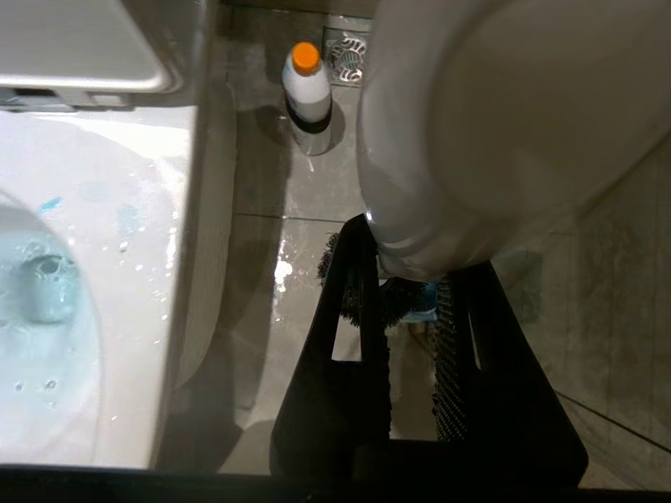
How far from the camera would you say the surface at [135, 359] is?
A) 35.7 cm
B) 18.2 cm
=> A
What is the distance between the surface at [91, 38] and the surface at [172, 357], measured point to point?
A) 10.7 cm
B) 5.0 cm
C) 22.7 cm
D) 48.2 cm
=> C
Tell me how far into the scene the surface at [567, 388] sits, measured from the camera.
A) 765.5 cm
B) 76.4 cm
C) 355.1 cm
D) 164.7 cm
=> B
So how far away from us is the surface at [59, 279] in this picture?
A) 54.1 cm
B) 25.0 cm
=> A
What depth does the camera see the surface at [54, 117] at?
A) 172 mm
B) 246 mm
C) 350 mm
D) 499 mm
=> C
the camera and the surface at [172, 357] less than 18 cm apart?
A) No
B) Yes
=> A
